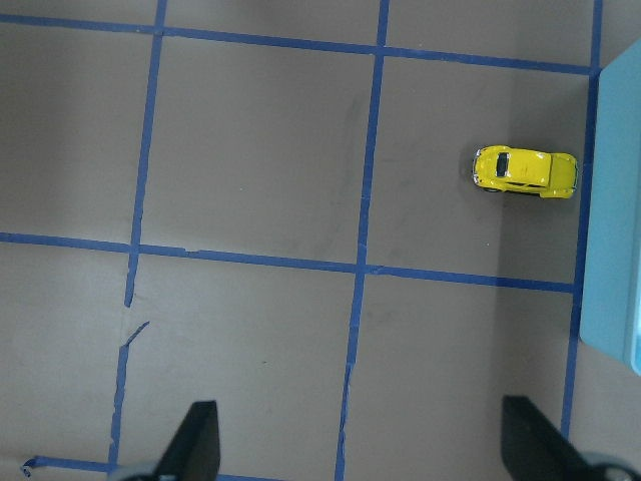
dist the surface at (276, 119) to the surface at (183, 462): 17 inches.
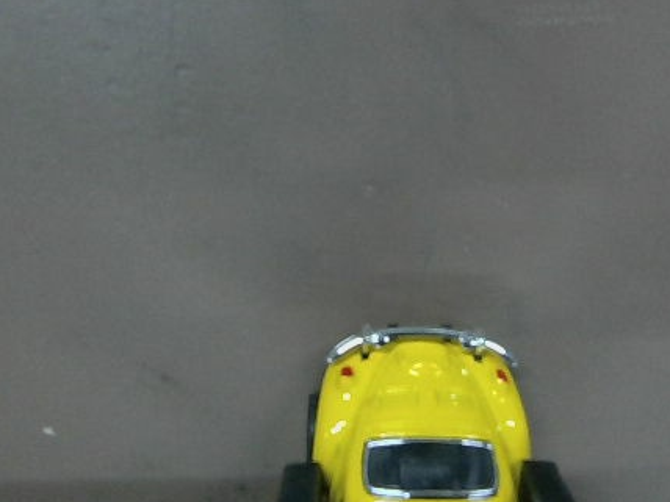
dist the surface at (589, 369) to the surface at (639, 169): 2 inches.
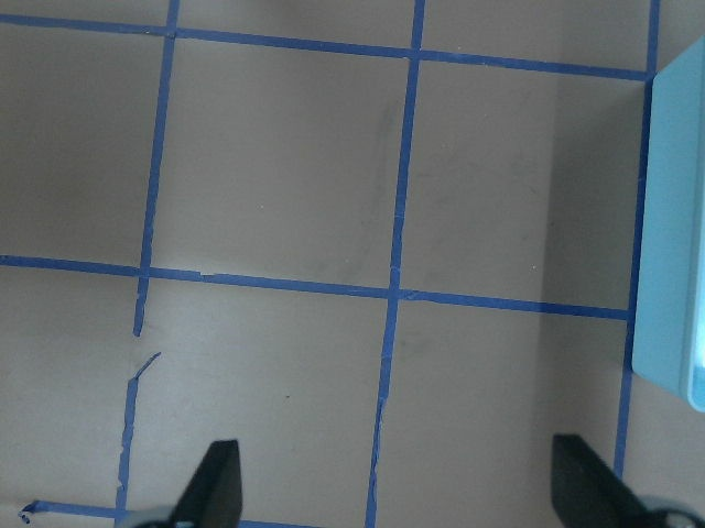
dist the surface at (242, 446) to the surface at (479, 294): 11 inches.
